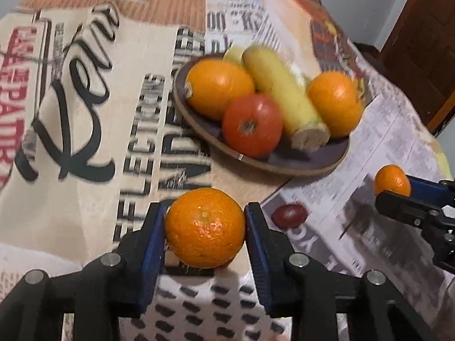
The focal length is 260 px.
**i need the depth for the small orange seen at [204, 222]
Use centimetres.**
I'd say 10.4 cm.

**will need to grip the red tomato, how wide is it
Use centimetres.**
My estimate is 4.6 cm.

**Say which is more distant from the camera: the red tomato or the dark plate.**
It would be the dark plate.

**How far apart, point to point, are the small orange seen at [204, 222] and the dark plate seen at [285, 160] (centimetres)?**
About 13.9 cm.

